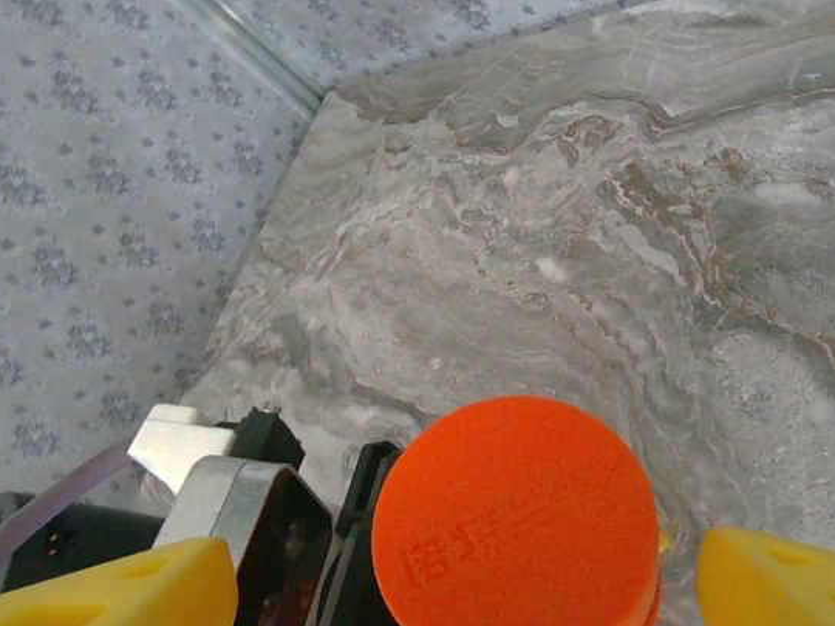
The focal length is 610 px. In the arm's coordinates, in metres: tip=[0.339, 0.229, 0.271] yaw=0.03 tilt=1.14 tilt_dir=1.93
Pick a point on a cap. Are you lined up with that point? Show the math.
Cap: at (511, 526)
Where the gripper would land if it went straight down: (470, 563)
Gap right in the picture ≈ 0.005 m
Gap up in the picture ≈ 0.006 m
Picture right, in the arm's axes = (cos(yaw), sin(yaw)) = (cos(0.03), sin(0.03)) = (1.000, 0.030)
Picture up, in the arm's axes = (-sin(yaw), cos(yaw)) = (-0.030, 1.000)
Move = gap right × picture right + gap up × picture up = 0.005 × (1.000, 0.030) + 0.006 × (-0.030, 1.000) = (0.005, 0.006) m
Goal = tip + move = (0.339, 0.229) + (0.005, 0.006) = (0.344, 0.235) m
Distance to move = √(0.005² + 0.006²) = 0.008 m
Lined up (within 0.02 m)? 0.008 < 0.02, so yes
